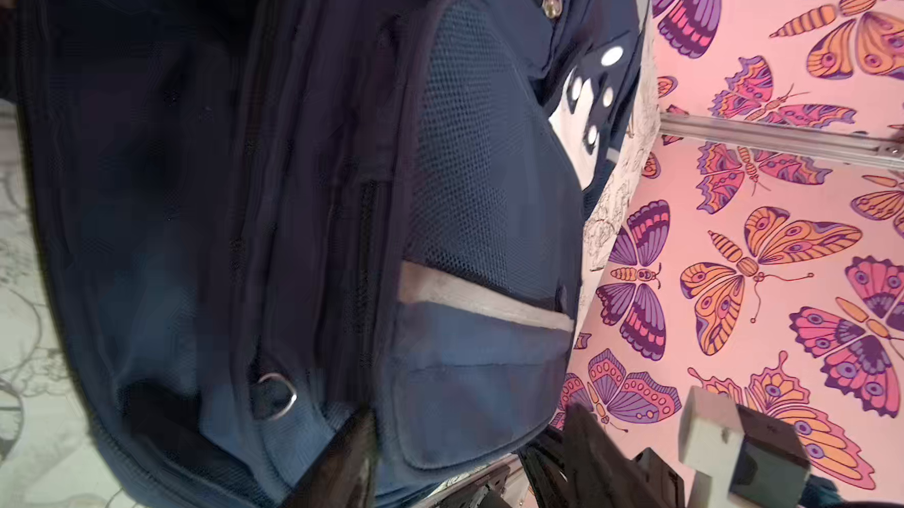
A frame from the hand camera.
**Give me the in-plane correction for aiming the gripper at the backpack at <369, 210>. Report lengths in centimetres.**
left 3.0; up 4.8

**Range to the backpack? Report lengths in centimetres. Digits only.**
9.6

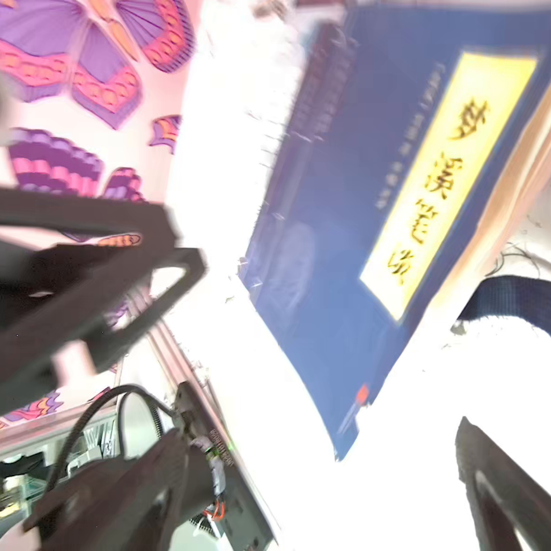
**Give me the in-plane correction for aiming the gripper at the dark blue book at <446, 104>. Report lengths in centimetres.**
right 4.7; up 8.8

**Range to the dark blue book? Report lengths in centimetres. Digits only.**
11.9

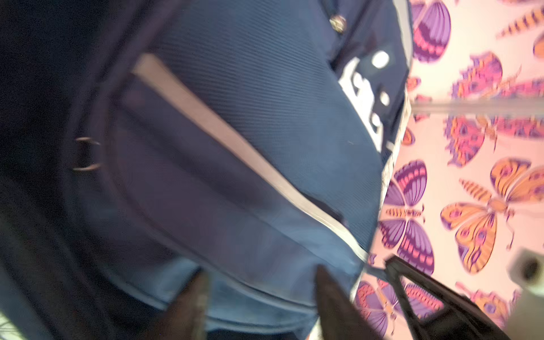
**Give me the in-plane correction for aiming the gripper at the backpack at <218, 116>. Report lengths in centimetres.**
left 2.2; up 6.6

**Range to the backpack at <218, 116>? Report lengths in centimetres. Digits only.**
9.4

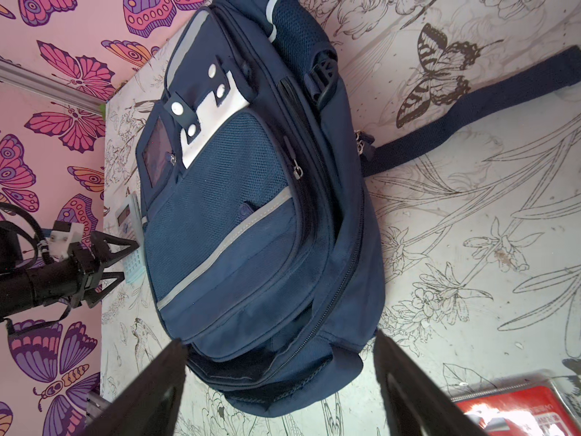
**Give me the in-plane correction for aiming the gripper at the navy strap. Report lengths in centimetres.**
right 20.3; up 9.5

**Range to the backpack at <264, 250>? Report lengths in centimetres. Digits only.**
20.6

